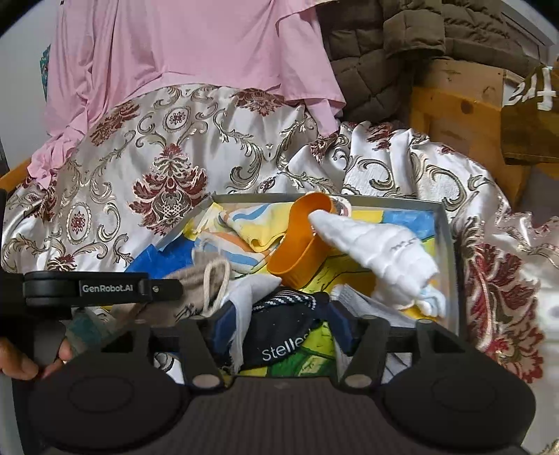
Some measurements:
Input: What's the camera depth reading for the pink garment at pixel (192, 53)?
A. 38 inches
B. 25 inches
Output: B. 25 inches
Input: Which is closer to the camera if you compare the brown quilted jacket at pixel (384, 42) and the orange plastic cup at pixel (300, 245)?
A. the brown quilted jacket
B. the orange plastic cup
Output: B. the orange plastic cup
Input: The cream damask bedspread at pixel (147, 168) is further than the dark navy garment at pixel (280, 333) by how much?
A. 2 inches
B. 9 inches
C. 4 inches
D. 20 inches
Output: B. 9 inches
Input: Please compare the folded white towel at pixel (381, 252) and the grey metal tray at pixel (445, 245) and say which is nearer to the camera.
A. the grey metal tray
B. the folded white towel
Output: B. the folded white towel
Input: Which is further off, pixel (137, 270) or pixel (291, 372)?
A. pixel (291, 372)
B. pixel (137, 270)
Output: B. pixel (137, 270)
